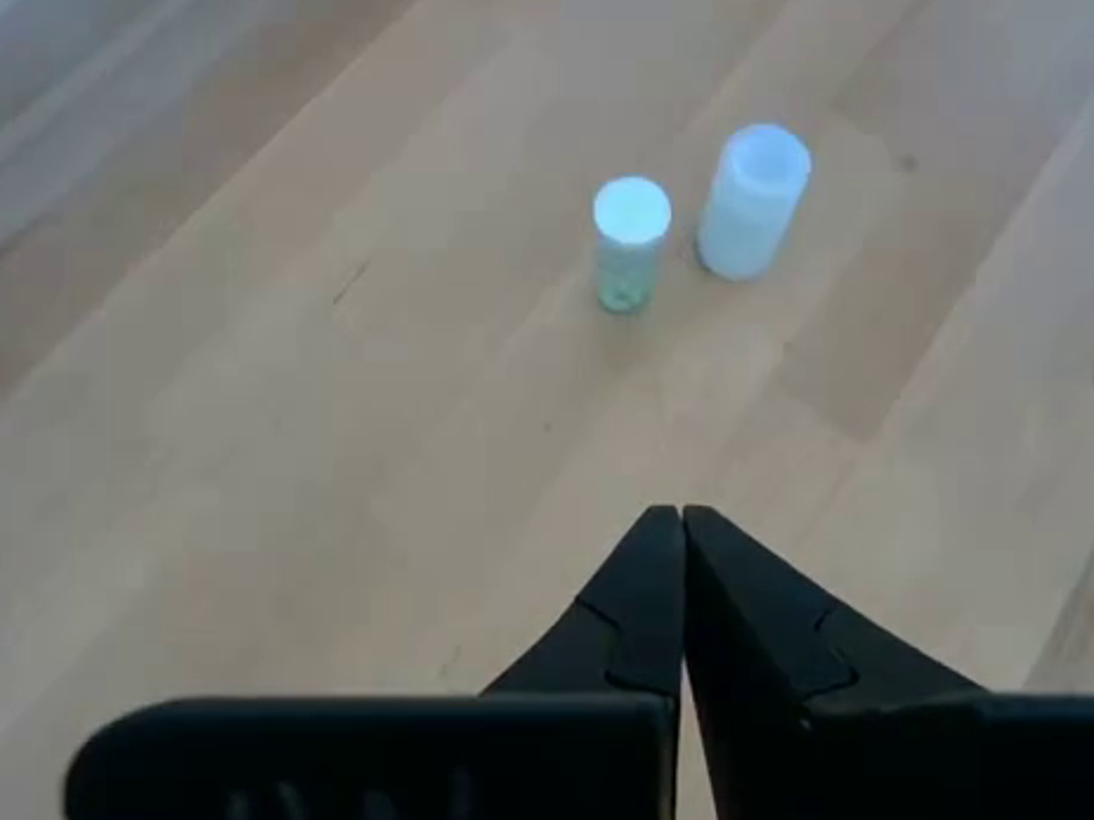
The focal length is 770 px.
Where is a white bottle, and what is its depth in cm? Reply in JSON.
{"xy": [764, 171], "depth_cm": 27.1}
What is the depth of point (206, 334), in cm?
30.8
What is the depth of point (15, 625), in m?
0.27
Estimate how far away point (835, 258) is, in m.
0.33
